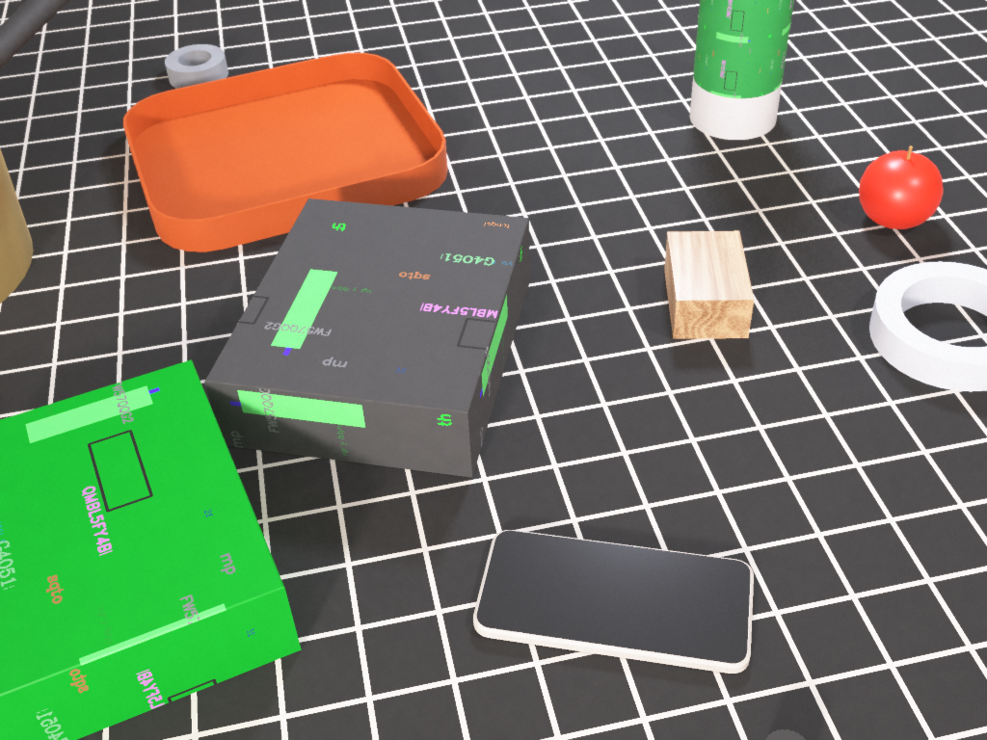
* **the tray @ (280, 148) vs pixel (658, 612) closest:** Pixel (658, 612).
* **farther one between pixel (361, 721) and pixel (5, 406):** Pixel (5, 406).
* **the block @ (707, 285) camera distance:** 791mm.
